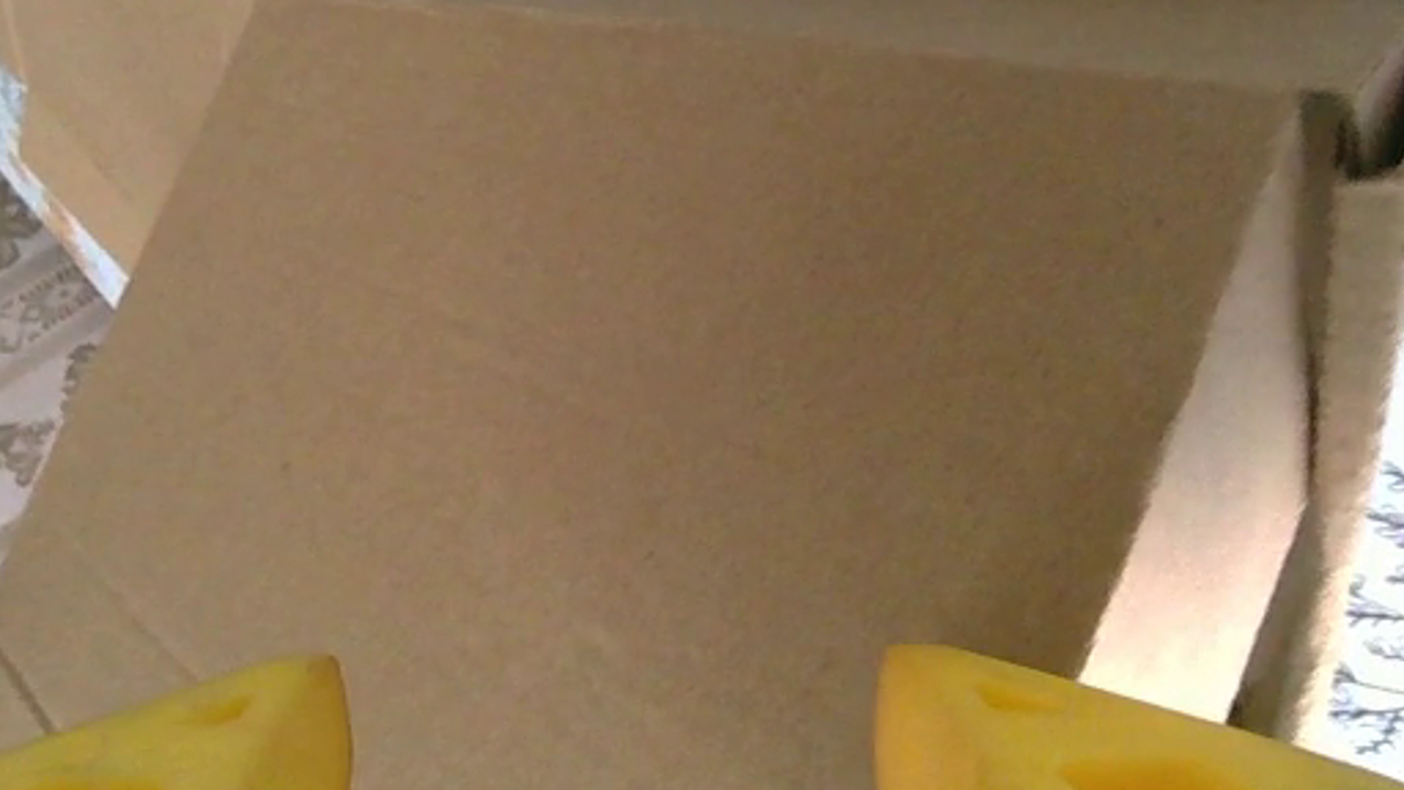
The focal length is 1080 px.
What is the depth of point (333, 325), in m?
0.169
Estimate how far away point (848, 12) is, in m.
0.138
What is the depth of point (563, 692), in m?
0.122
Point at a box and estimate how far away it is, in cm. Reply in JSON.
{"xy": [621, 346], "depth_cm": 13.3}
